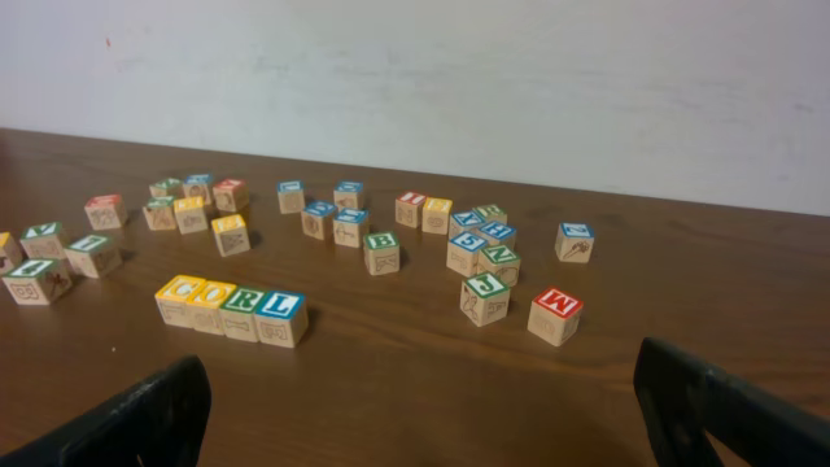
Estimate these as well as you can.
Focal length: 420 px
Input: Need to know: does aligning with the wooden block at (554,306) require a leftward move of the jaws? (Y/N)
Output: N.
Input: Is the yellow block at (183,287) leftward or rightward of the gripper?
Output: Left.
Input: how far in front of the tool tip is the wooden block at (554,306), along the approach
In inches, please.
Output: 8.1in.
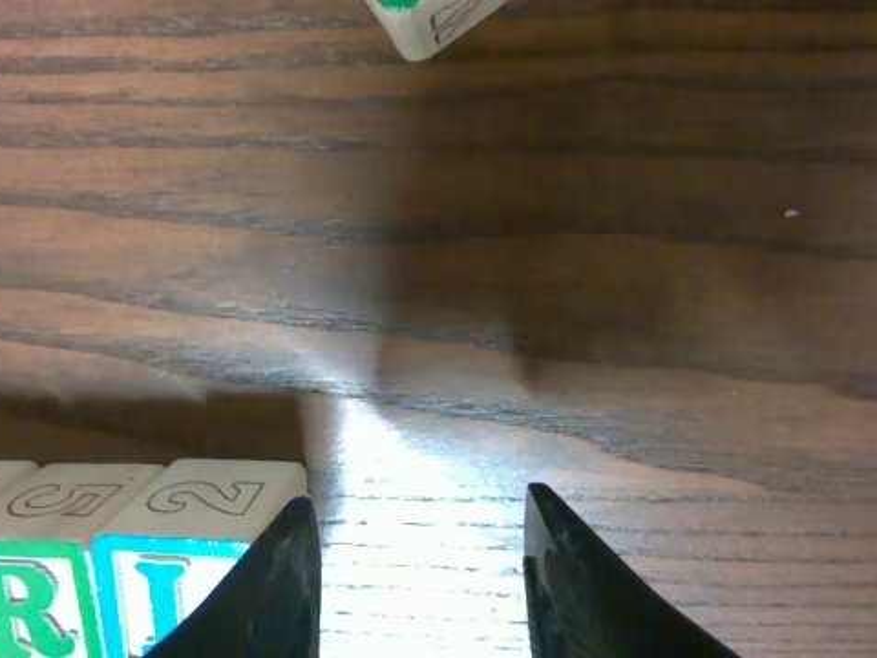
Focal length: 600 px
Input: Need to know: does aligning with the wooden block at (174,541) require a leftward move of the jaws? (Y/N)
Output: Y.
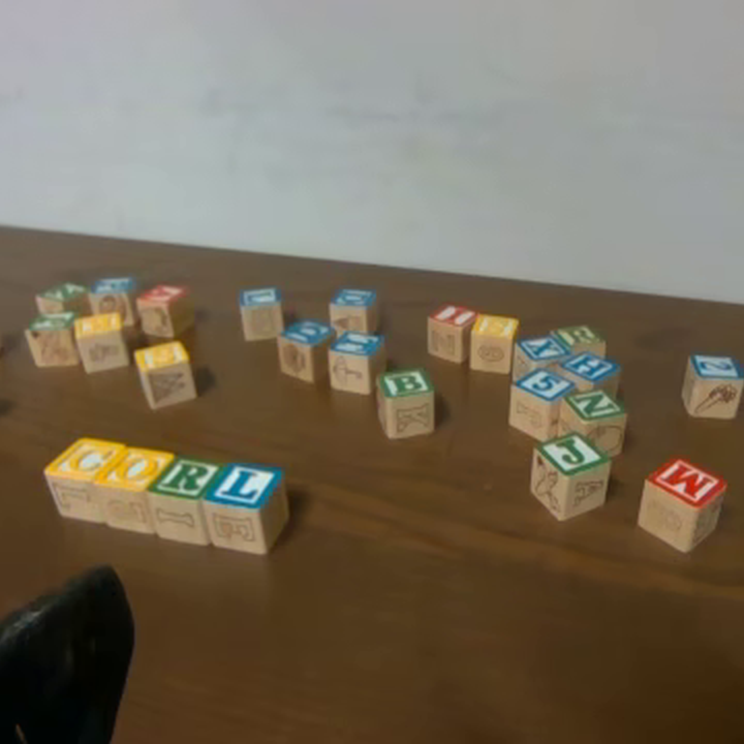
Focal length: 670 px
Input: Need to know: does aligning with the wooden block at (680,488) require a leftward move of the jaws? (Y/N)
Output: N.
